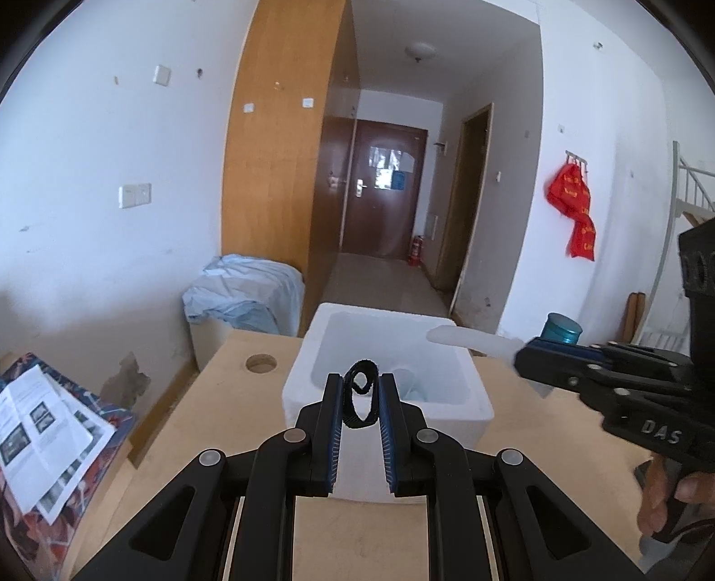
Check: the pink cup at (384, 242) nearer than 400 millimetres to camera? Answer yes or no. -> no pink cup in view
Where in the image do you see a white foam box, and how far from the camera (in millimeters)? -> (466, 398), 219 millimetres
